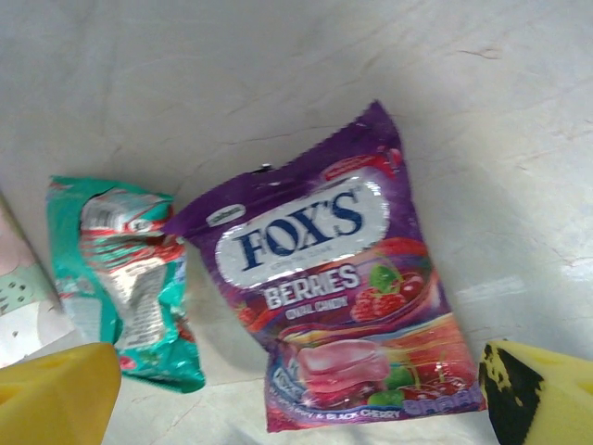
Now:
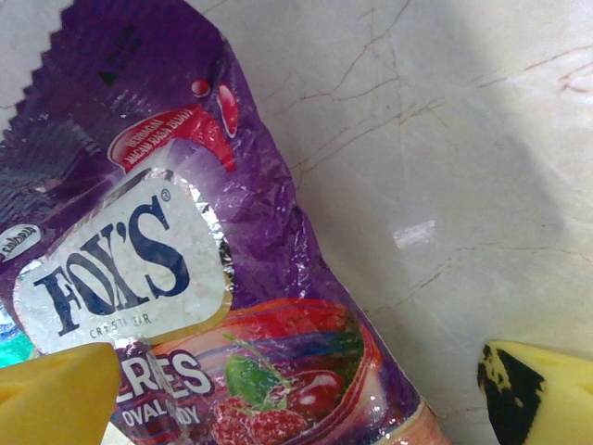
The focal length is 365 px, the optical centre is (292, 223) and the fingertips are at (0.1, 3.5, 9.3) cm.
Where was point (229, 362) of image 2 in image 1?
[373, 267]
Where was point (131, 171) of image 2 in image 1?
[331, 179]
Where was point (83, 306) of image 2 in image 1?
[268, 251]
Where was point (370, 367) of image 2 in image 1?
[434, 279]
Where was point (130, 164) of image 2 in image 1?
[328, 176]
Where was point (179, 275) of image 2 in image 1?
[358, 224]
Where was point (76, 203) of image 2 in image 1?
[282, 194]
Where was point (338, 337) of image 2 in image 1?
[424, 259]
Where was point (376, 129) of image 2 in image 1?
[442, 175]
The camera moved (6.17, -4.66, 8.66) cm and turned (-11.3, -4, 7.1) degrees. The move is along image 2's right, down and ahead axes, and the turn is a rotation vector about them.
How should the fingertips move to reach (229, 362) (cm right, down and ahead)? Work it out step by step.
Same point in image 1: (373, 267)
Lens distortion: small
Corrected for the turn = (373, 267) rotated by (11.3, 4, -7.1) degrees = (401, 183)
Disparity in y = 183 - 362 = -179 px
Pixels from centre = 183 - 223 = -40 px
Depth = (focal length * move down - pixels from centre * move ahead) / disparity = (365 * (-4.66) - (-40) * 8.66) / (-179) = (-1700.9 - (-346.4)) / (-179) = -1354.5 / (-179) = 7.6 cm
Right of the camera = (x - centre x) * depth / focal length = (229 - 292) * 7.6 / 365 = -1.3 cm
Down from the camera = (y - centre y) * depth / focal length = (362 - 223) * 7.6 / 365 = 2.9 cm
From the fingertips = (right, down, depth) - fingertips = (-1.3, 2.9, 7.6) - (0.1, 3.5, 9.3) = (-1.4, -0.6, -1.7) cm
If I closed now, would that point be between the fingertips? maybe
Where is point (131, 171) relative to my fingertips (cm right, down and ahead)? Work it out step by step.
Same point in image 1: (331, 179)
Lens distortion: small
Corrected for the turn = (331, 179) rotated by (11.3, 4, -7.1) degrees = (349, 96)
Disparity in x = 349 - 131 = 218 px
Pixels from centre = 349 - 292 = 57 px
Depth = (focal length * move right - pixels from centre * move ahead) / disparity = (365 * 6.17 - 57 * 8.66) / 218 = (2252.05 - 493.62) / 218 = 1758.43 / 218 = 8.1 cm
Right of the camera = (x - centre x) * depth / focal length = (131 - 292) * 8.1 / 365 = -3.6 cm
Down from the camera = (y - centre y) * depth / focal length = (171 - 223) * 8.1 / 365 = -1.2 cm
From the fingertips = (right, down, depth) - fingertips = (-3.6, -1.2, 8.1) - (0.1, 3.5, 9.3) = (-3.7, -4.7, -1.2) cm
If I closed now, would that point be between the fingertips? no
